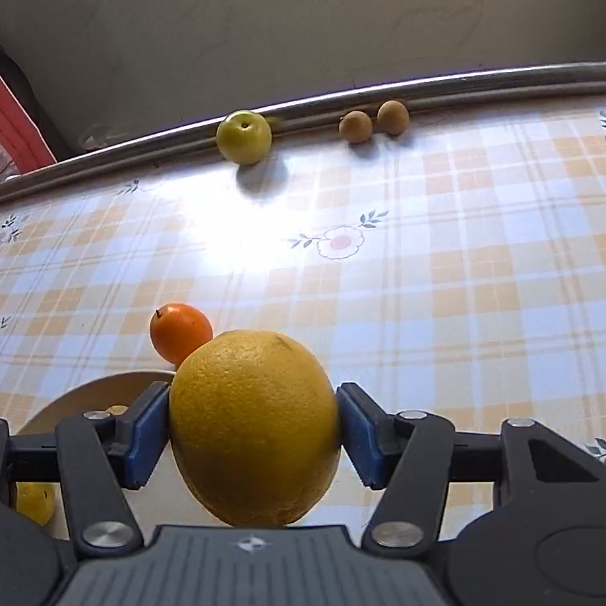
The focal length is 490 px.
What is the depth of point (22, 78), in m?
1.464
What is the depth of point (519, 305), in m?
0.237
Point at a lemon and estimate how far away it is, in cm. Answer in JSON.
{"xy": [253, 428], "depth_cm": 10.9}
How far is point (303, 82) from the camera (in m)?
1.430
